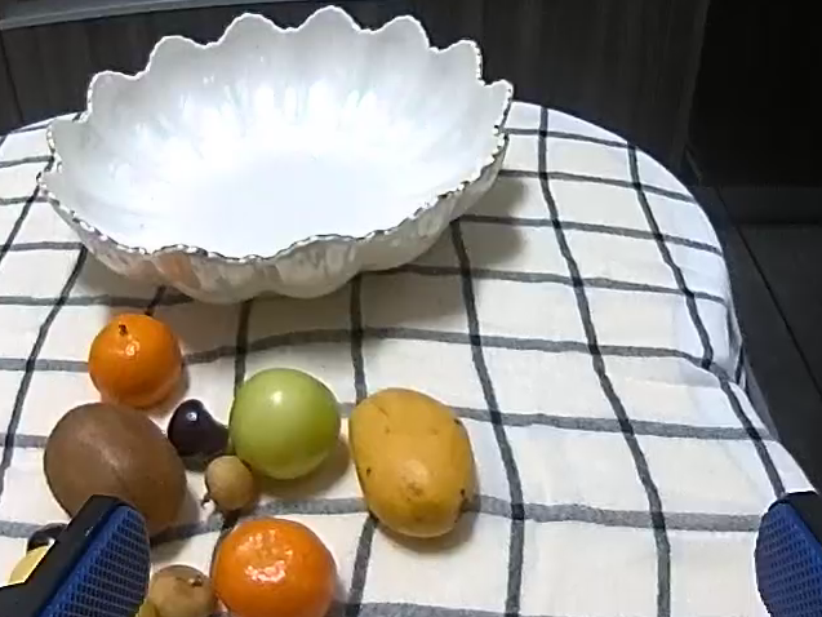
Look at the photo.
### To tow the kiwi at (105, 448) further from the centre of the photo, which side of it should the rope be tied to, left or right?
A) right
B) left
B)

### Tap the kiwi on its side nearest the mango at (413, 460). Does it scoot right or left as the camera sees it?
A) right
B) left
B)

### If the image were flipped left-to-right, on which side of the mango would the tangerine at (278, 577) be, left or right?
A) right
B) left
A)

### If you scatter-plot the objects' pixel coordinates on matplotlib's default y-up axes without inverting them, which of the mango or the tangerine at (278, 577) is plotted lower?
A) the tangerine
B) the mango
B)

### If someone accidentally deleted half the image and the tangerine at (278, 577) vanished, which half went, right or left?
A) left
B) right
A)

